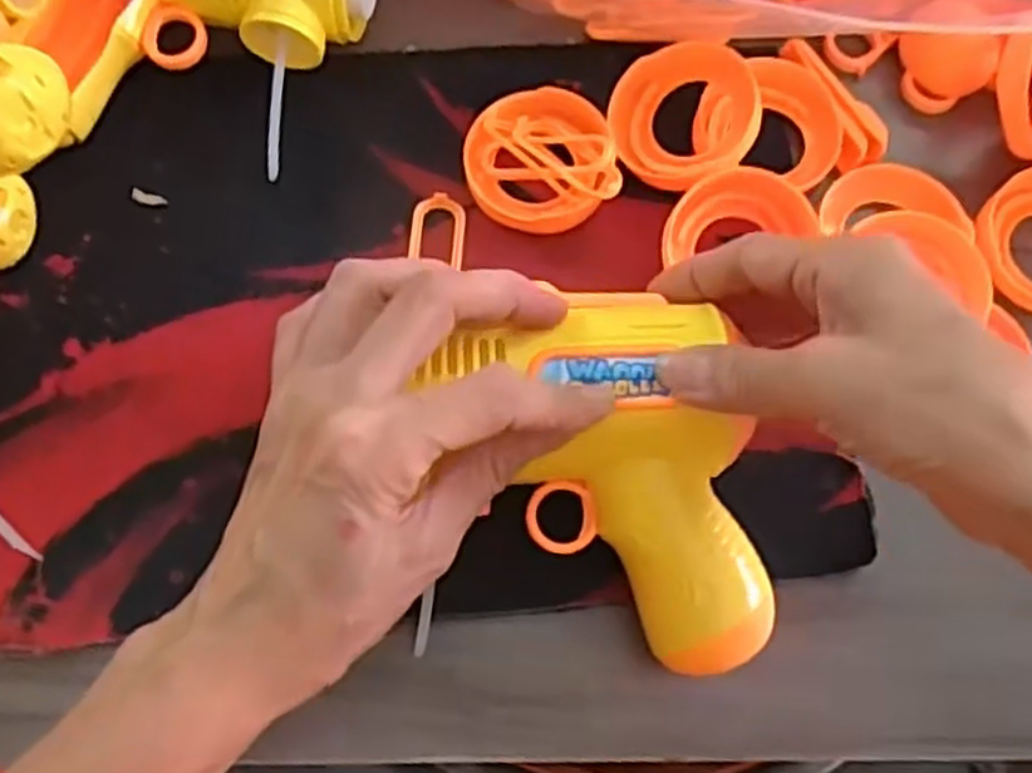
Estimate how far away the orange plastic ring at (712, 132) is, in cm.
37.2
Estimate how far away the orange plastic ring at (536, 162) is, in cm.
36.7
